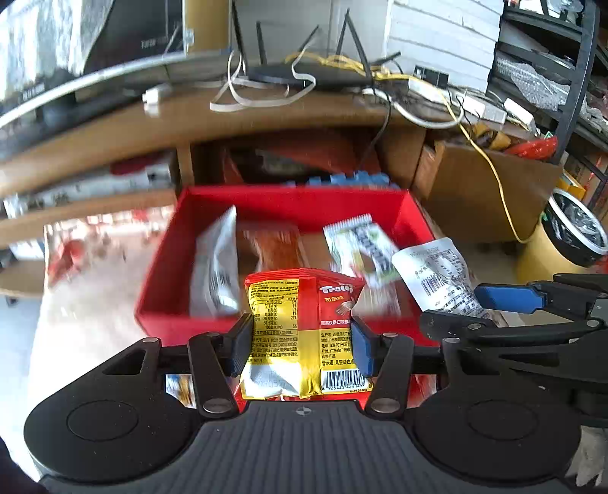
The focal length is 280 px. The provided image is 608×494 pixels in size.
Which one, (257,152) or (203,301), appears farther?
(257,152)

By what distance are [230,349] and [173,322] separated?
123 mm

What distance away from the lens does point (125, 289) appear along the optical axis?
0.29 m

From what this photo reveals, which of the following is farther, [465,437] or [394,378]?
[394,378]

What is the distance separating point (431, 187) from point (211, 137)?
1.214 ft

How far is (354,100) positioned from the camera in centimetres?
41.4

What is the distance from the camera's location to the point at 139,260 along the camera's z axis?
32.8cm

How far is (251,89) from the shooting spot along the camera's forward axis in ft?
1.46

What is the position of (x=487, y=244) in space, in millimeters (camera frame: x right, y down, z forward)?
(595, -36, 782)

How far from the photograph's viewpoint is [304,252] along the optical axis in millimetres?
353

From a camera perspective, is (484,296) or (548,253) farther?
(548,253)

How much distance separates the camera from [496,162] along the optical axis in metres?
0.43

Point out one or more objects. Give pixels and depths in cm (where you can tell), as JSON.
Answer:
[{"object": "yellow bin", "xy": [562, 243]}, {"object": "white-green packet", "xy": [359, 247], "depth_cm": 27.7}, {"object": "red box", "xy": [159, 266], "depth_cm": 24.6}, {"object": "silver packet", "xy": [214, 266], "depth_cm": 26.9}, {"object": "cardboard box", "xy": [483, 189], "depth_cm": 46.8}, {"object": "orange packet", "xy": [275, 247], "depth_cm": 31.5}]

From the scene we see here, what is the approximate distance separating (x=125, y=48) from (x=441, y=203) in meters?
0.68

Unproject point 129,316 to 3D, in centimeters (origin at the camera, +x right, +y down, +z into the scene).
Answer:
(-19.4, 6.7, 26.9)

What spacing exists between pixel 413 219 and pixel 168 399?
32.3 centimetres

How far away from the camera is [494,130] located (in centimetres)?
41.1

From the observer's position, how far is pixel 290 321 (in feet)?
0.46
